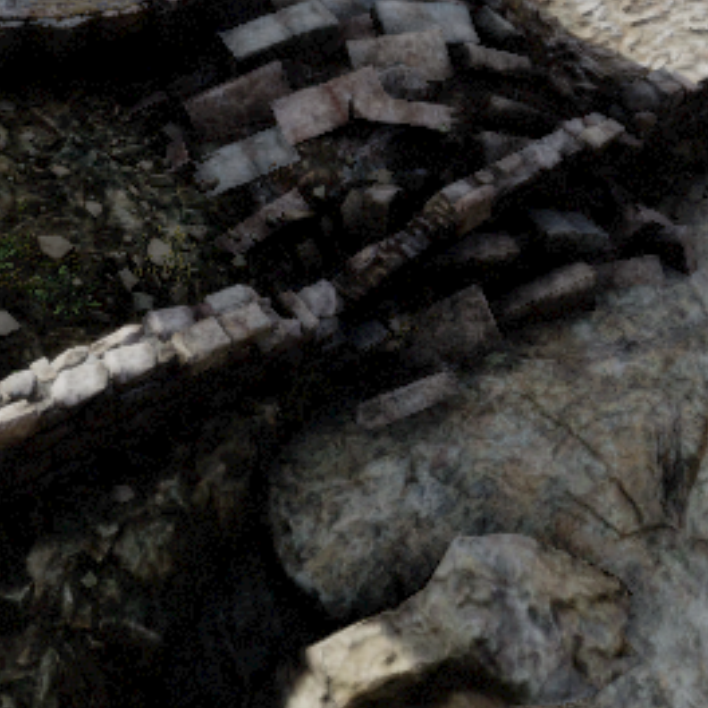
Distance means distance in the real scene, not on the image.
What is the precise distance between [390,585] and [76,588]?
55.2 inches

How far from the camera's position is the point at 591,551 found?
445 centimetres

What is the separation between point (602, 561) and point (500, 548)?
0.72 metres

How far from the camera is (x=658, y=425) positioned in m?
5.01

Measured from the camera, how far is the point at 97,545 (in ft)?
12.1

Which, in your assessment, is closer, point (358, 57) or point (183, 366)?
point (183, 366)

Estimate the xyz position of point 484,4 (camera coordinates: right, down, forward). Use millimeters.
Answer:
(996, -2714, 6391)

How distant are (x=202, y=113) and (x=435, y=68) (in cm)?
163

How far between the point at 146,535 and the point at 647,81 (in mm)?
4628

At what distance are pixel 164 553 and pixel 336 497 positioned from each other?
0.89 meters

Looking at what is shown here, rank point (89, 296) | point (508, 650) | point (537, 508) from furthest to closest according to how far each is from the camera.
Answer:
point (537, 508) → point (89, 296) → point (508, 650)

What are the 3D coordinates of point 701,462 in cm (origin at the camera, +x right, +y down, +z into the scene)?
(197, 59, 498)

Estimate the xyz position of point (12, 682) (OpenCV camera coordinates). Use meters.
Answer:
(-1.31, 1.23, 3.39)

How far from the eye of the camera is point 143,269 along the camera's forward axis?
455cm

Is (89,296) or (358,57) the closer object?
(89,296)

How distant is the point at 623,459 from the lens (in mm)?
4825

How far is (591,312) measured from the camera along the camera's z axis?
219 inches

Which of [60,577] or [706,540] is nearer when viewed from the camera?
[60,577]

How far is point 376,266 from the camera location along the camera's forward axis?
4.58 m

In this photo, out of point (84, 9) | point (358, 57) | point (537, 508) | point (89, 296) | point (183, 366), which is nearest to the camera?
point (183, 366)

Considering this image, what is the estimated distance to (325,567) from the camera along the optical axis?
4.10 meters

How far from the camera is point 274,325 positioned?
380cm

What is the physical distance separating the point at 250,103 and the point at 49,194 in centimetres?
136
